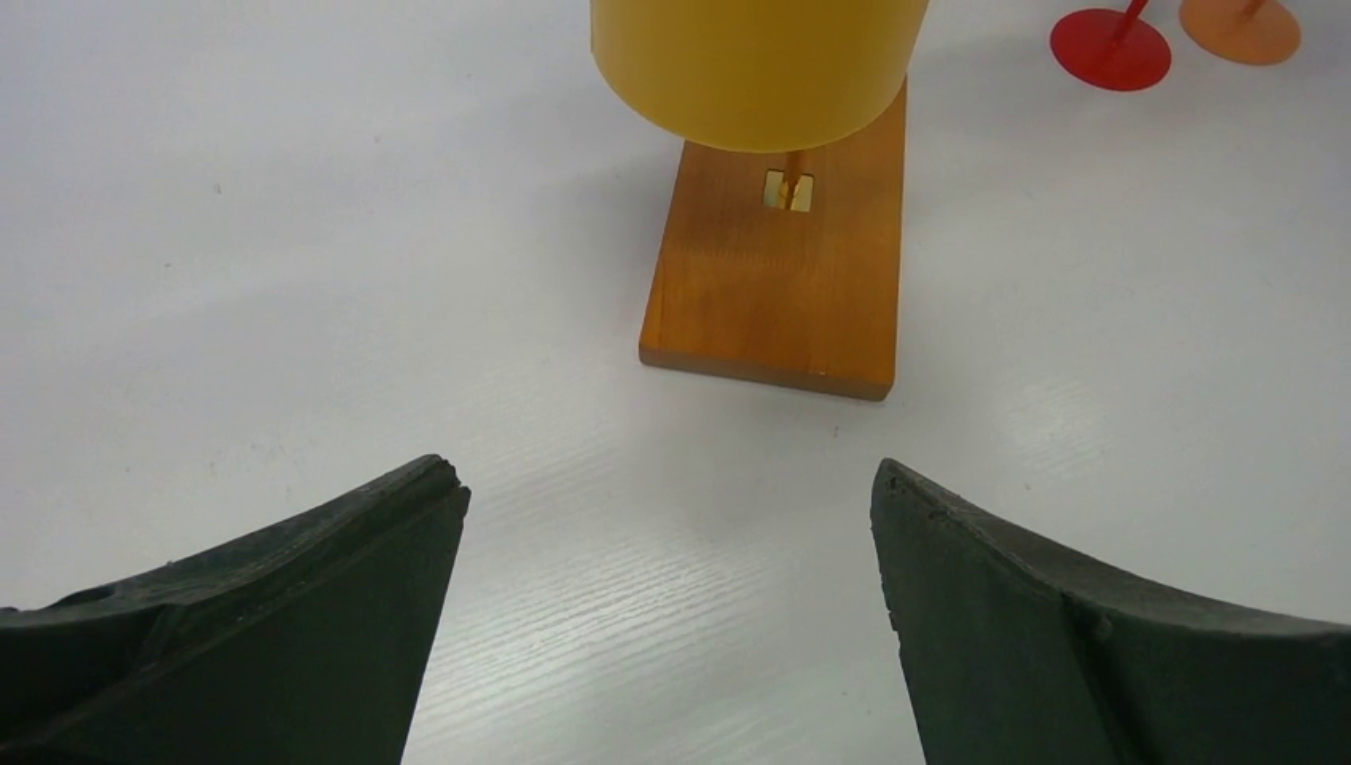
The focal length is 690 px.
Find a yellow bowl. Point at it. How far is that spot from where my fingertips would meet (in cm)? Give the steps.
Where the fingertips would meet: at (662, 467), depth ≈ 14.9 cm
Yellow bowl: at (762, 75), depth ≈ 15.6 cm
Forward = object depth - fingertip depth = 15.6 - 14.9 = 0.7 cm
Right of the fingertips ≈ 2.2 cm
Down from the fingertips ≈ -8.8 cm
Straight-line distance = √(forward² + right² + down²) = √(0.7² + 2.2² + (-8.8)²) = 9.1 cm
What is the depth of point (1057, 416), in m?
0.335
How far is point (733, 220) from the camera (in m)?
0.357
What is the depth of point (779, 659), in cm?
28.8
